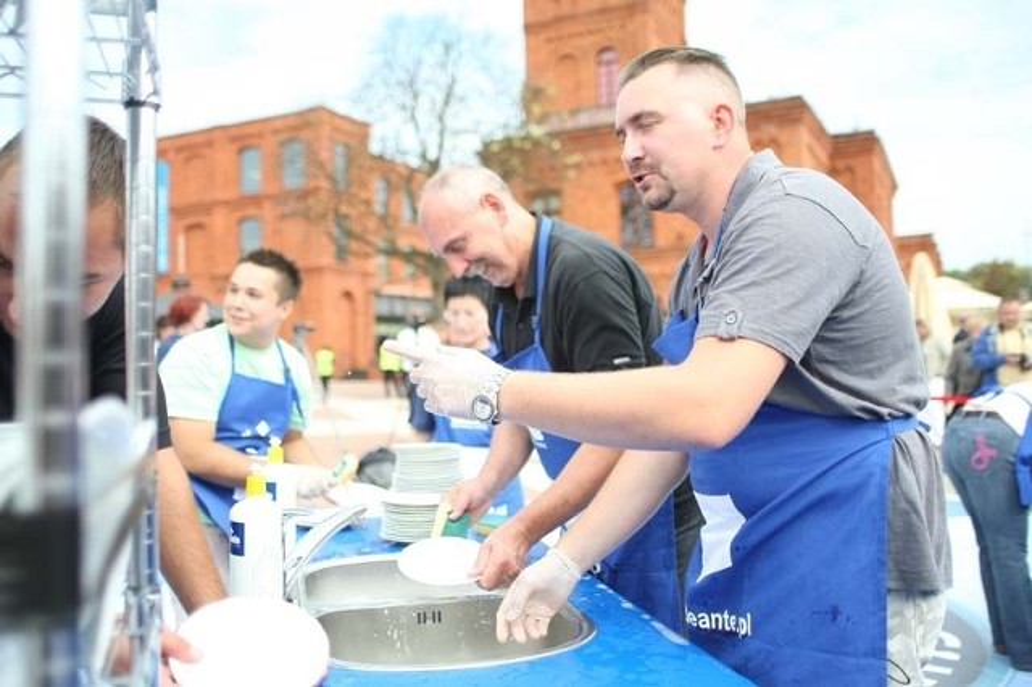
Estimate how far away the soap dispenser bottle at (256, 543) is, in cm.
139.5
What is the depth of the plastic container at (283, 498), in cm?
212.7
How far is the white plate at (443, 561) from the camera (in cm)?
162.2
